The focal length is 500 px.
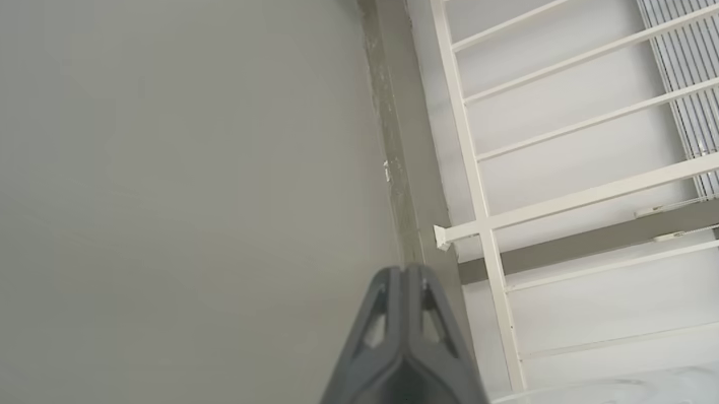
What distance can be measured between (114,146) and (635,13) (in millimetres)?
1126

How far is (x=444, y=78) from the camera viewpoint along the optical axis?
1295 millimetres

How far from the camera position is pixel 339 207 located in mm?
1073

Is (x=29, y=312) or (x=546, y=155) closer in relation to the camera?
(x=29, y=312)

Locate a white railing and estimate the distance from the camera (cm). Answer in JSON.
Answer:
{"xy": [623, 143], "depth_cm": 110.5}

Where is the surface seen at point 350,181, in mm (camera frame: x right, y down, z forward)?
(-17, -46, 1135)

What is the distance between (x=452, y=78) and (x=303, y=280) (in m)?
0.614

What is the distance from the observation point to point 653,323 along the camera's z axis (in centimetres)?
106.3

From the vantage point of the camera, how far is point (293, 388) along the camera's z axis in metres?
0.831

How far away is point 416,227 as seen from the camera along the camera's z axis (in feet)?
3.764

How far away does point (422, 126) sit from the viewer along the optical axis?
1270 millimetres

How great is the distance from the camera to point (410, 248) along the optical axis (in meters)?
1.172

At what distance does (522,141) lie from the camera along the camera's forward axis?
119.3 centimetres

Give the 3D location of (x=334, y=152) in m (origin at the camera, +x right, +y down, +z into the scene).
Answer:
(-0.053, -0.109, 1.119)

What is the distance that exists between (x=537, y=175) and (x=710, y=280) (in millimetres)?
449

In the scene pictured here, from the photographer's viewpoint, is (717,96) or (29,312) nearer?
(29,312)

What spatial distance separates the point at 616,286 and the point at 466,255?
0.361 meters
